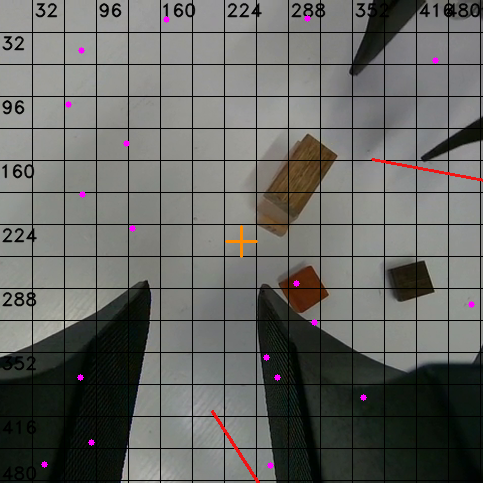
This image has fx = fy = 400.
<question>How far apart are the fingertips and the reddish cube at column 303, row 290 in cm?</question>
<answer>Estimated at 19.5 cm.</answer>
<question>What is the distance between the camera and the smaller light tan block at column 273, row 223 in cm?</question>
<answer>The camera is 33.3 cm from the smaller light tan block at column 273, row 223.</answer>
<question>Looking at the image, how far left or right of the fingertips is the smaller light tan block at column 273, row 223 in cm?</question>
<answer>Roughly 5.1 cm right.</answer>
